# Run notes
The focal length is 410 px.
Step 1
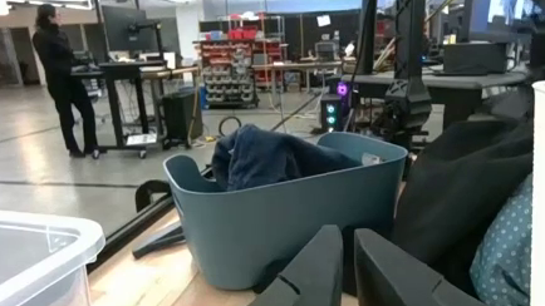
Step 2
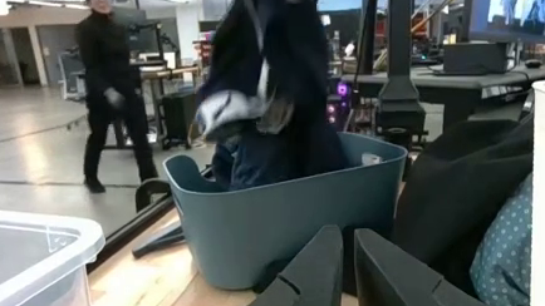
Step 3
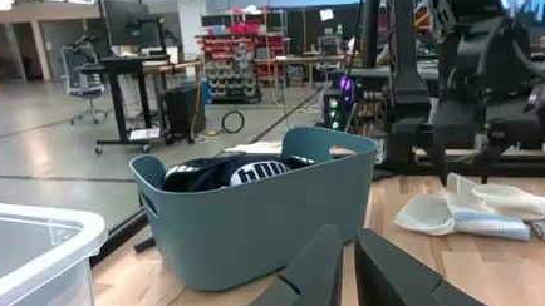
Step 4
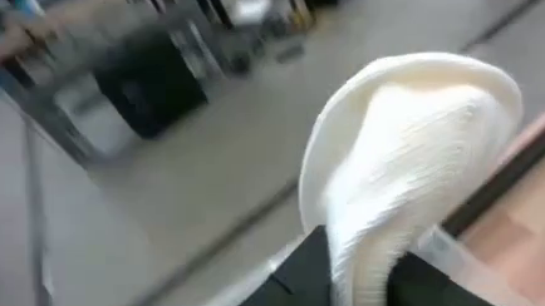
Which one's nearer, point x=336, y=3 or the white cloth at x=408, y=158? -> white cloth at x=408, y=158
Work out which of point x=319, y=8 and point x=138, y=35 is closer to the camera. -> point x=138, y=35
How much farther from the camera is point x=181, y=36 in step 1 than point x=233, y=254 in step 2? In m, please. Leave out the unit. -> 4.43
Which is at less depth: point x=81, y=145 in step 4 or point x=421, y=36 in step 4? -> point x=421, y=36 in step 4
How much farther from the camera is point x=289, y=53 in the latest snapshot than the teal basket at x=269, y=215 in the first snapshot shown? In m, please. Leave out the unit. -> 2.44
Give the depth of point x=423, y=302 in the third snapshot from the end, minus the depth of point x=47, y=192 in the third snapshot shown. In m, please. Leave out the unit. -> -2.55
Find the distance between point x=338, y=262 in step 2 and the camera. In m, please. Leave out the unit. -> 0.08
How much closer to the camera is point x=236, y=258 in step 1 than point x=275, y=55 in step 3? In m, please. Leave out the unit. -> 4.18
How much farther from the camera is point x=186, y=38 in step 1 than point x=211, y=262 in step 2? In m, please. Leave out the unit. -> 4.43
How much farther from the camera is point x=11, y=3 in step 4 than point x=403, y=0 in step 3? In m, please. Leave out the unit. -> 1.75
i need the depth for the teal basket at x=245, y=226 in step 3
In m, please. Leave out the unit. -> 0.36
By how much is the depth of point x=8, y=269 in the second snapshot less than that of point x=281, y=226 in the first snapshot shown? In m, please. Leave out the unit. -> 0.09
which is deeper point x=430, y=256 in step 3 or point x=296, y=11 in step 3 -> point x=296, y=11 in step 3
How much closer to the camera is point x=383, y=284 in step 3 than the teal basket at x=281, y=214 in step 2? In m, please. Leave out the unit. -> 0.29
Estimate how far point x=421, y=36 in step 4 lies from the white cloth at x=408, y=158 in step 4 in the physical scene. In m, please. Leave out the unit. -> 2.48
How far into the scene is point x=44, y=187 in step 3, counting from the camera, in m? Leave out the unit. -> 2.67
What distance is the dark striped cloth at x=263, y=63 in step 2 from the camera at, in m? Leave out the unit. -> 0.39
